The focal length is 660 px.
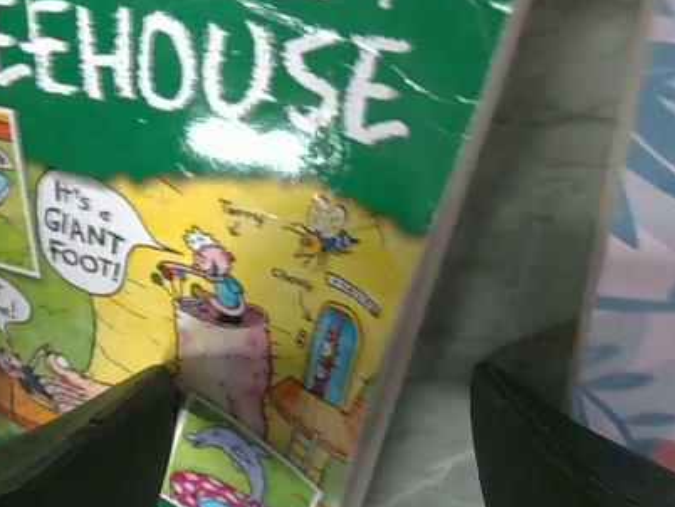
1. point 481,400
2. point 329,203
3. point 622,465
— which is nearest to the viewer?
point 622,465

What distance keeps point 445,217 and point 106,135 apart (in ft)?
0.217

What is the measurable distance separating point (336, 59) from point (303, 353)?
0.055 m

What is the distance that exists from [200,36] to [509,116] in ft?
0.188

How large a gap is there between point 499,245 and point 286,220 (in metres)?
0.046

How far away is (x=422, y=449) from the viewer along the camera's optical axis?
0.531 feet

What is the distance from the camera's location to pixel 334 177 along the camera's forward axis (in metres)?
0.109

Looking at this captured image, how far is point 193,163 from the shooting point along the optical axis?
0.396 feet

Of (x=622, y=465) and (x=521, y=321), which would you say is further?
(x=521, y=321)

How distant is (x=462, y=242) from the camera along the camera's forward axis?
0.138 meters

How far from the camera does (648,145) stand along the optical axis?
9.5 centimetres

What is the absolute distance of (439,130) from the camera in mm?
97

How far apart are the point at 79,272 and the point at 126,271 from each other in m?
0.013

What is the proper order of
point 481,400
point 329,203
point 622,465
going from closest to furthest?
1. point 622,465
2. point 329,203
3. point 481,400

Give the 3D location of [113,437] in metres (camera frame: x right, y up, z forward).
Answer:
(-0.037, -0.031, 0.108)

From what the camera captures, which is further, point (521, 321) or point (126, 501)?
point (521, 321)

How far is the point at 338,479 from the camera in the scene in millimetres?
133

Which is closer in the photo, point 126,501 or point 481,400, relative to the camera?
point 126,501

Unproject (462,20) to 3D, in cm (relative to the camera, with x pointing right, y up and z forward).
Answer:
(1.7, 3.1, 9.1)

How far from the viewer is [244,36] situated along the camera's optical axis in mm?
107

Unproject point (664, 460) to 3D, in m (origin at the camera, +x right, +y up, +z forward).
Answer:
(0.056, -0.036, 0.110)

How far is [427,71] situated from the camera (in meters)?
0.095

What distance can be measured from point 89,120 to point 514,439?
9.6 centimetres
